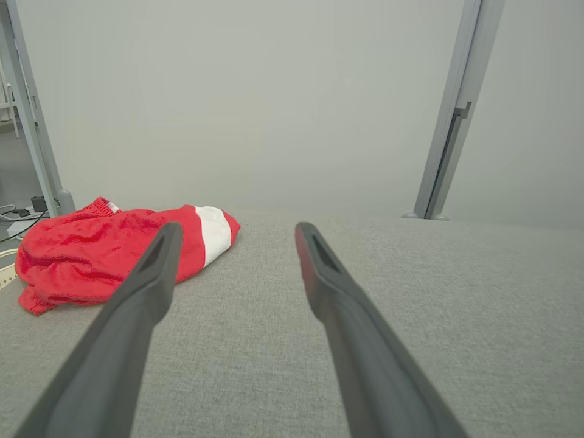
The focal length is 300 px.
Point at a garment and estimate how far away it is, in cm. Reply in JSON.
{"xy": [81, 250], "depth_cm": 32.2}
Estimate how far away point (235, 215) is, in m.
0.46
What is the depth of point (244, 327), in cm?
25.6
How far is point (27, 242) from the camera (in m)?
0.34
